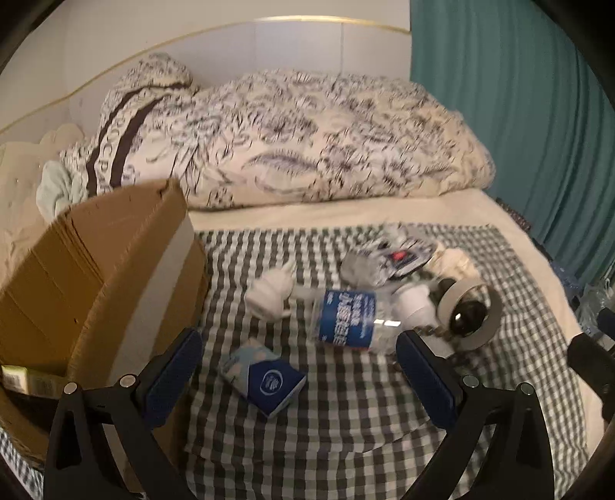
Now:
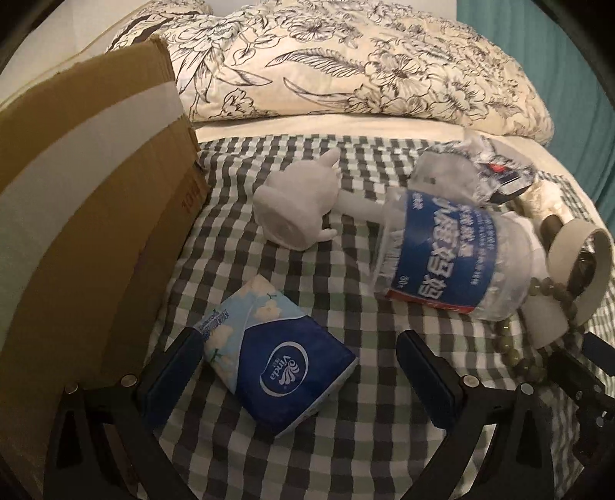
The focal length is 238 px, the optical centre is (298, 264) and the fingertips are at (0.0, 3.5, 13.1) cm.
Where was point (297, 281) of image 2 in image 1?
[271, 339]
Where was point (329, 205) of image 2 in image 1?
[287, 295]
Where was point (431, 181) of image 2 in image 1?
[352, 271]
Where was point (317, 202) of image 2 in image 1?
[280, 295]
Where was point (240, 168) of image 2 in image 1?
[230, 264]
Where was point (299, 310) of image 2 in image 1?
[274, 355]
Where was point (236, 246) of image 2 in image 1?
[234, 319]
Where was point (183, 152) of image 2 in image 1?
[199, 262]
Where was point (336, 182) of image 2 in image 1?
[292, 279]
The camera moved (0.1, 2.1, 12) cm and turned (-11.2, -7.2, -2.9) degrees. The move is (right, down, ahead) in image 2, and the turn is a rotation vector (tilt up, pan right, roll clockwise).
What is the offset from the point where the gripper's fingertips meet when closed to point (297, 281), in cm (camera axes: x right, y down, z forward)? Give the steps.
Same point in image 1: (271, 339)
Lens distortion: small
Corrected for the turn = (271, 339) rotated by (11.2, 7.2, 2.9) degrees = (299, 289)
Shift in y = 289 − 281 = 8 px, too small to triangulate
Depth by eye ≈ 14.5 cm
Right of the camera = (x − centre x) × depth ÷ focal length = (297 − 298) × 14.5 ÷ 238 = -0.1 cm
Down from the camera = (y − centre y) × depth ÷ focal length = (281 − 264) × 14.5 ÷ 238 = 1.0 cm
From the fingertips = (right, down, depth) − fingertips = (-0.1, 1.0, 14.5) − (0.0, 3.5, 13.1) = (-0.1, -2.5, 1.4) cm
Between the fingers? no
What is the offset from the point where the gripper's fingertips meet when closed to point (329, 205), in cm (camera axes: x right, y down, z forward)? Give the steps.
Same point in image 1: (287, 295)
Lens distortion: small
Corrected for the turn = (287, 295) rotated by (11.2, 7.2, 2.9) degrees = (317, 248)
Shift in y = 248 − 205 = 43 px
Pixels from centre = 248 − 264 = -16 px
Depth = (focal length × move down − pixels from centre × move ahead) ÷ shift = (238 × 2.1 − (-16) × 12) ÷ 43 = (499.8 − (-192)) ÷ 43 = 691.8 ÷ 43 = 16.1 cm
Right of the camera = (x − centre x) × depth ÷ focal length = (329 − 298) × 16.1 ÷ 238 = 2.1 cm
Down from the camera = (y − centre y) × depth ÷ focal length = (205 − 264) × 16.1 ÷ 238 = -4.0 cm
From the fingertips = (right, down, depth) − fingertips = (2.1, -4.0, 16.1) − (0.0, 3.5, 13.1) = (2.1, -7.5, 3.0) cm
Between the fingers? no
